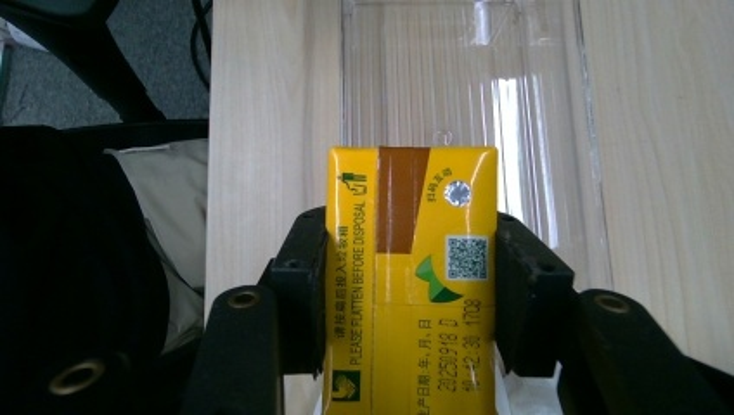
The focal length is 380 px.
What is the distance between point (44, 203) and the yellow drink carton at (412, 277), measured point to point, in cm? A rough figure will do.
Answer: 38
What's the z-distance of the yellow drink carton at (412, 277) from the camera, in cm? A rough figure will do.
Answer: 7
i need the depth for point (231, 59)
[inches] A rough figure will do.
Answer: 12
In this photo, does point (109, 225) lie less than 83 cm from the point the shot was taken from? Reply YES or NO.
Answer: YES
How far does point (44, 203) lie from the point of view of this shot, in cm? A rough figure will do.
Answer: 32
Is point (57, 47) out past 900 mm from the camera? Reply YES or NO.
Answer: NO
